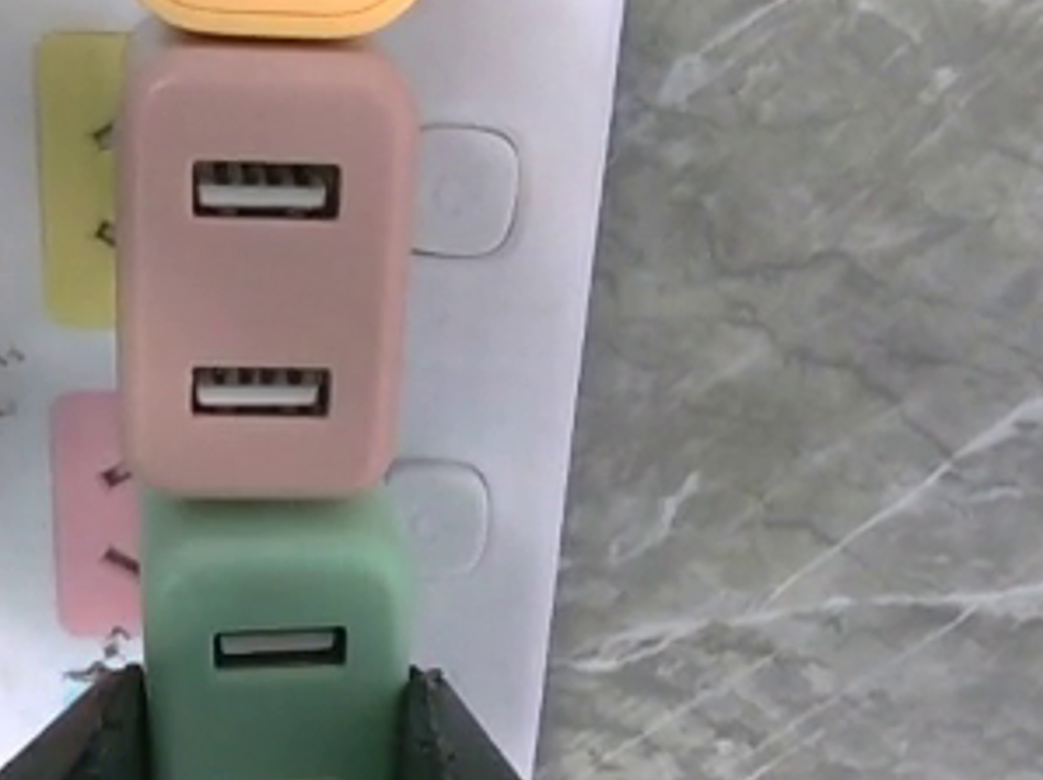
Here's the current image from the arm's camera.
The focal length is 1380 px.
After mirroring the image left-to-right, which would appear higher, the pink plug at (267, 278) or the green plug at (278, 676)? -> the pink plug
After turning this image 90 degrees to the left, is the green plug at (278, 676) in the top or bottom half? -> bottom
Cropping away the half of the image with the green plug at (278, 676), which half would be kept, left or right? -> right
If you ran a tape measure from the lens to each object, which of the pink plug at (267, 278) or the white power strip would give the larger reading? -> the white power strip
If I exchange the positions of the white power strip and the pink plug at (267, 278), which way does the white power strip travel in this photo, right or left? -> left
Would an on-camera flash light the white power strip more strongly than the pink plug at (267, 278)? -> no
